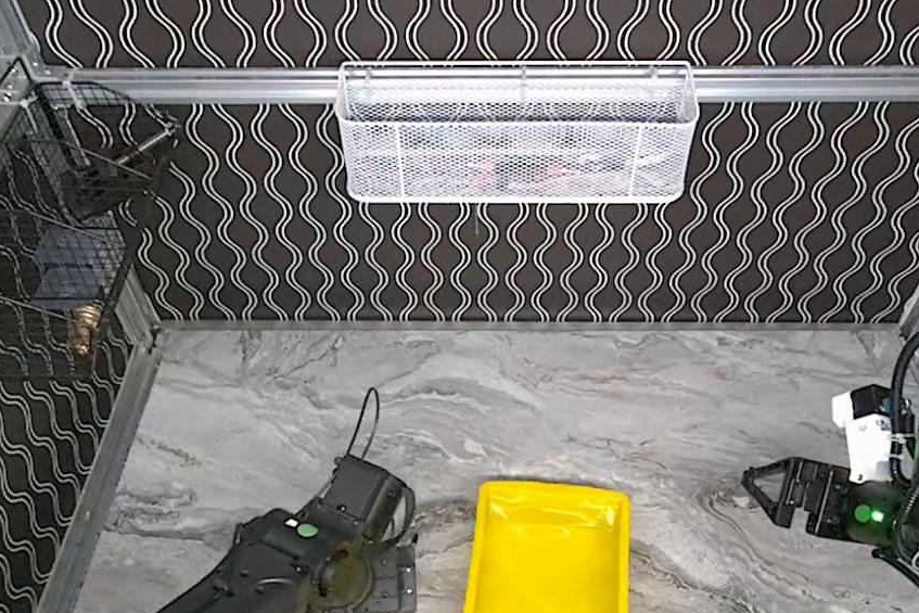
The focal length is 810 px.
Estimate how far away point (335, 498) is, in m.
0.693
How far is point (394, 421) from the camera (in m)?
1.131
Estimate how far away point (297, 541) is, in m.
0.619
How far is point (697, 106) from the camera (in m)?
0.877
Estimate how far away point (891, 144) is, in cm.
103.8
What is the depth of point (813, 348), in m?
1.209
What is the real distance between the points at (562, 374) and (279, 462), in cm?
41.5
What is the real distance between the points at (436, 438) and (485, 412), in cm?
8.0
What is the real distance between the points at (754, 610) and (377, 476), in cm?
51.1
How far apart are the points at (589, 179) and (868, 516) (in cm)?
46.6
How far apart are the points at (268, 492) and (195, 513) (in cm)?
9.2
